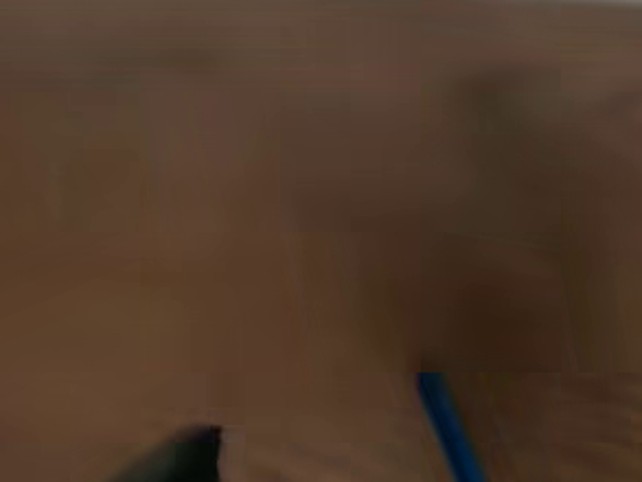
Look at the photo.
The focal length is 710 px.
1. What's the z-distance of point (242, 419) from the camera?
Depth: 0.370 m.
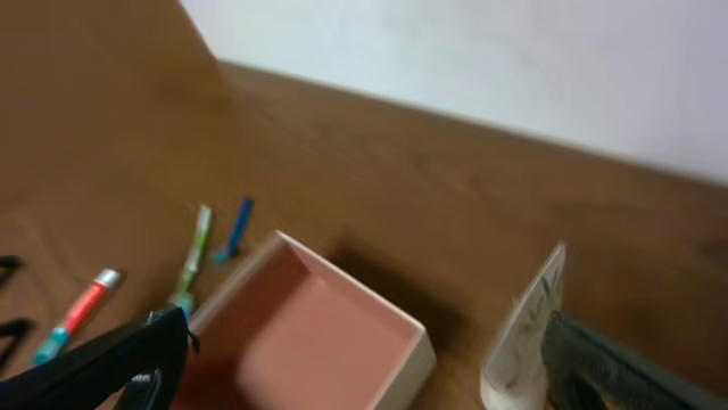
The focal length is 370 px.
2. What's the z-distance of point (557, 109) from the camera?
Depth: 0.448 m.
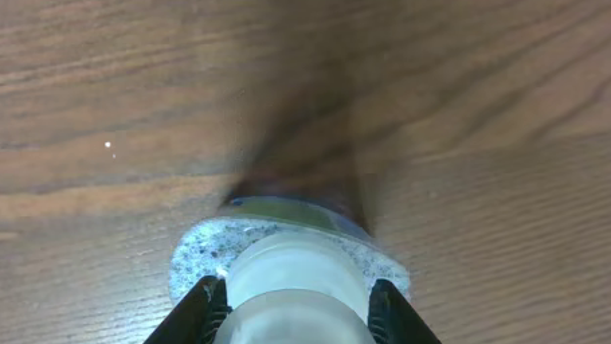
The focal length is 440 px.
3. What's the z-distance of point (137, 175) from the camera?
Depth: 0.233 m.
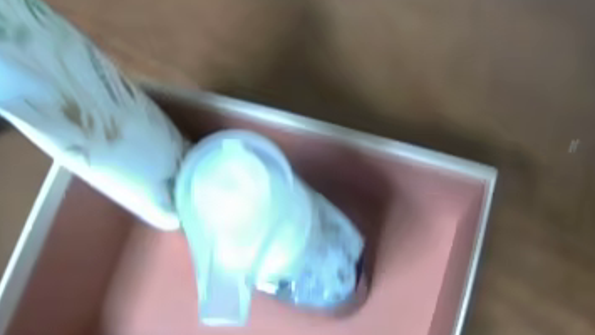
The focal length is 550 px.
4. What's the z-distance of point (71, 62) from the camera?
Depth: 0.181 m.
